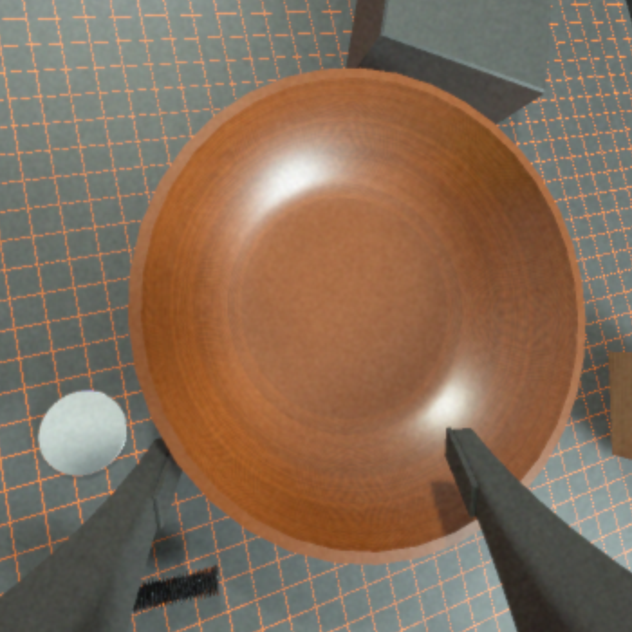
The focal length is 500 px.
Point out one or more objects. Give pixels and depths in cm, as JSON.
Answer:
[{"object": "coin", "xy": [82, 432], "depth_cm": 14.6}, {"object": "bowl", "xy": [353, 311], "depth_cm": 17.0}]

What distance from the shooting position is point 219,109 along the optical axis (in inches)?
6.40

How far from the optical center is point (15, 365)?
0.143 metres

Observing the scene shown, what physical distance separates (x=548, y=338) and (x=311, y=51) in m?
0.131

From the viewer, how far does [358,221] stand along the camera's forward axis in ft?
0.564

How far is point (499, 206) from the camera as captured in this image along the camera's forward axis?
16.9 centimetres

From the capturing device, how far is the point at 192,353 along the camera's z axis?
0.464ft

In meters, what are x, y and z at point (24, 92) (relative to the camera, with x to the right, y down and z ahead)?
(-0.090, -0.069, 0.145)

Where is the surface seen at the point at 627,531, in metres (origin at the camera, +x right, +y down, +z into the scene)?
(0.120, 0.082, 0.205)

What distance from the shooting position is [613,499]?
20.3 centimetres

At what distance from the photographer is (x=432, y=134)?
16.0cm

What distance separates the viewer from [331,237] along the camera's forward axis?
0.169m
